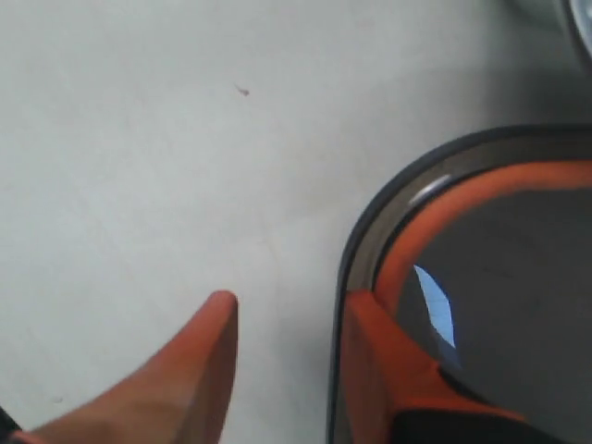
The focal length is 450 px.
Which of the point at <408, 427> and the lid at <518, 278> is the camera farther from? Answer in a sentence.
Answer: The lid at <518, 278> is further.
Which of the point at <185, 402> and the point at <587, 405> is the camera farther from? Answer in a sentence.
Answer: The point at <587, 405> is further.
Which of the point at <369, 343> and the point at <514, 184> is the camera farther from? Answer in a sentence.
Answer: The point at <514, 184> is further.
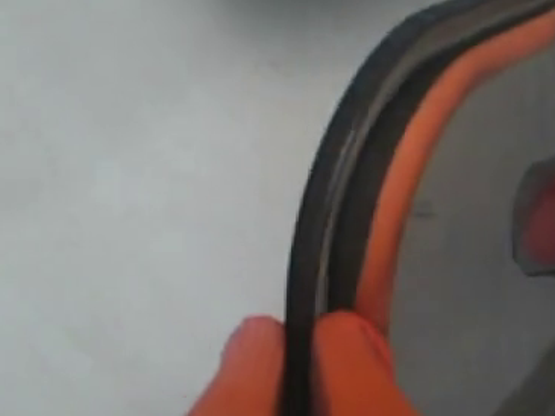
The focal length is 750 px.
Which of the point at <314, 264> and the point at <252, 111> is the camera farther from? Answer in a sentence.
Answer: The point at <252, 111> is further.
Which of the point at <328, 284> and the point at <3, 201> is the camera farther from? Answer in a sentence.
Answer: The point at <3, 201> is further.
Which of the point at <416, 37> and the point at <131, 225> is the camera farther from? Answer in a sentence.
Answer: The point at <131, 225> is further.
